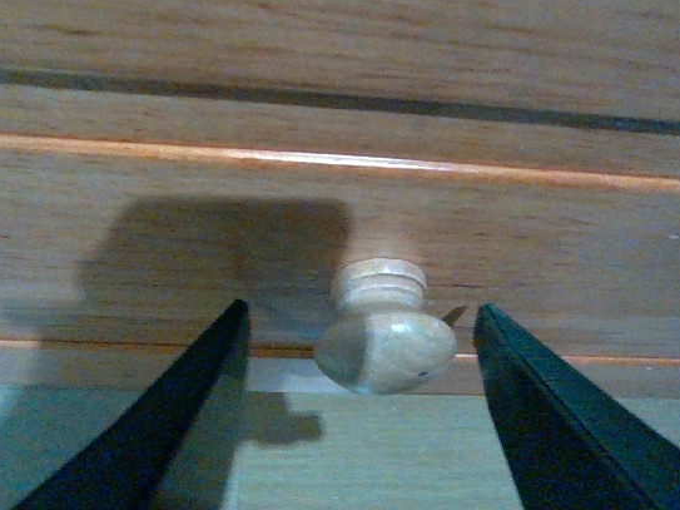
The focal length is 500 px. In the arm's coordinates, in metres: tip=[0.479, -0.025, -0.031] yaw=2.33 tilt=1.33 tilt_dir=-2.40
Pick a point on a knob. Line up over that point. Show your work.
Knob: at (383, 341)
Spot straight below the gripper: (361, 321)
Error right in the image ≈ 0.000 m
Error up in the image ≈ -0.013 m
Image right, in the arm's axes = (cos(yaw), sin(yaw)) = (cos(2.33), sin(2.33)) = (-0.688, 0.725)
Image up, in the arm's axes = (-sin(yaw), cos(yaw)) = (-0.725, -0.688)
Move = error right × image right + error up × image up = 0.000 × (-0.688, 0.725) + (-0.013) × (-0.725, -0.688) = (0.009, 0.009) m
New position = tip + move = (0.479, -0.025) + (0.009, 0.009) = (0.488, -0.016) m
Distance to move = √(0.009² + 0.009²) = 0.013 m
Already lined up (within 0.02 m)? 0.013 < 0.02, so yes
